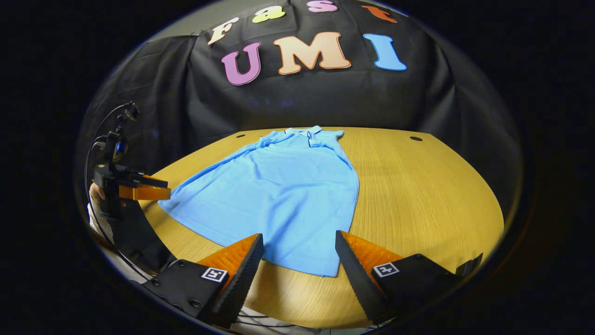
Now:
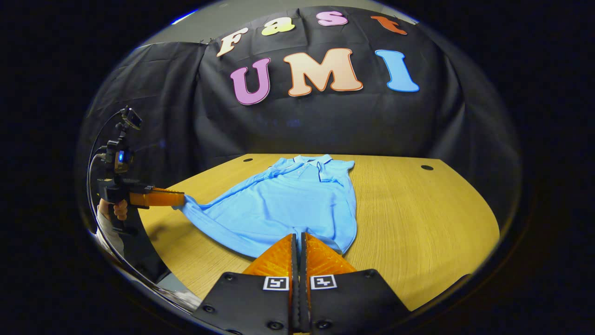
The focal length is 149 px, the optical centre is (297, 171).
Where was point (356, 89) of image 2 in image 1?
[344, 66]
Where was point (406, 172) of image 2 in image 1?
[395, 142]
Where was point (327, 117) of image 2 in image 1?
[316, 93]
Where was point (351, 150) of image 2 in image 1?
[341, 123]
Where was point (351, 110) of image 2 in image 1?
[339, 85]
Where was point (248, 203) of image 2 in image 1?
[241, 168]
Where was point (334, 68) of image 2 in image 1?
[323, 49]
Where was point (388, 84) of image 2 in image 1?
[376, 63]
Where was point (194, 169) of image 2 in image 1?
[187, 149]
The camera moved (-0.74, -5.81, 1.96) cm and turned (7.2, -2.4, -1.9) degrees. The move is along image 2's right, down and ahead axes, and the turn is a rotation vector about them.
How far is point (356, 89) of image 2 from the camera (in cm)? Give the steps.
In image 1: (344, 66)
Lens distortion: too large to triangulate
Depth by eye ≈ 54.9 cm
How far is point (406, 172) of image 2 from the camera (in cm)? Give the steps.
In image 1: (395, 142)
Lens distortion: too large to triangulate
Depth by eye ≈ 41.6 cm
